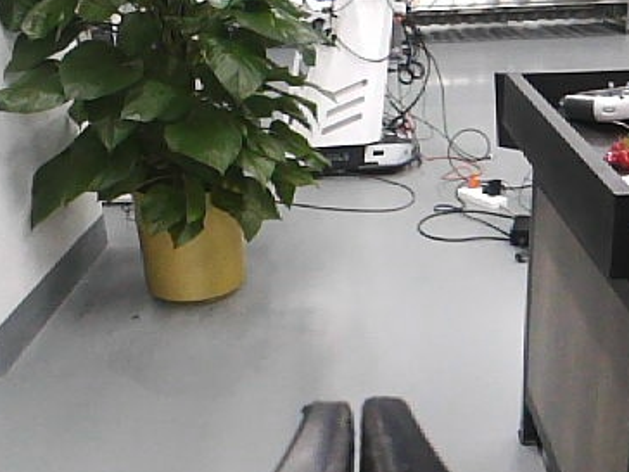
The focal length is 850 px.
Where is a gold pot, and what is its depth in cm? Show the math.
Pixel: (206, 268)
Opposite edges: (142, 250), (244, 250)
Span in the image = 244 - 142 = 102 px
True span ≈ 28.8 cm
Distance from the camera = focal length · true span / span in the image = 850 · 28.8 / 102 = 240.0 cm
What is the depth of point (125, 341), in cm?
226.9
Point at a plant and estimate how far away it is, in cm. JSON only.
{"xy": [140, 0], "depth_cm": 217.5}
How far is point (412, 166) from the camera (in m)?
3.80
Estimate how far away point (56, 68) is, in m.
2.12
